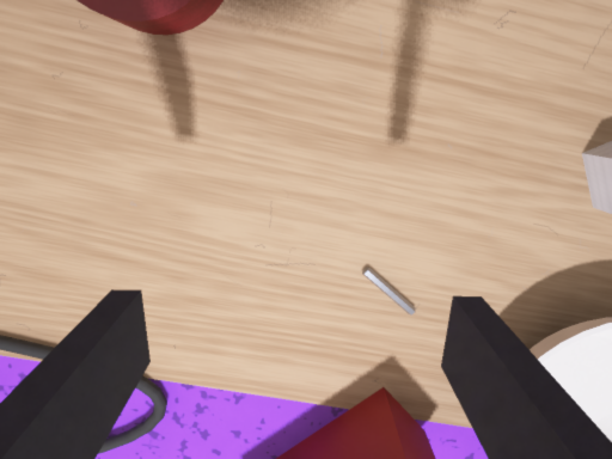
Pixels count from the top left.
(1) How far should the end effector advance along its axis to be level with the driver bit, in millimetres?
Solution: 85 millimeters
(2) Please report the left/right offset of the spot at pixel (292, 331) from the gripper. In millimetres, please.
Solution: left by 4 millimeters
(3) Lateral offset direction of the driver bit relative to the TCP: left or right?
Solution: right
(4) What advance is still needed to bring the fingertips level with the spot at pixel (292, 331), in millimetres?
Solution: 88 millimeters
(5) Relative to the gripper, how far over to the left or right is the spot at pixel (384, 232), in millimetres?
Solution: right by 39 millimeters
(6) Determine if the end effector, advanced 200 millimeters along its pointing direction, would still be short of the spot at pixel (258, 283). (yes/no)
Solution: no
(7) Which way is the spot at pixel (258, 283) from the fingertips, left or right, and how far, in millimetres?
Solution: left by 20 millimeters
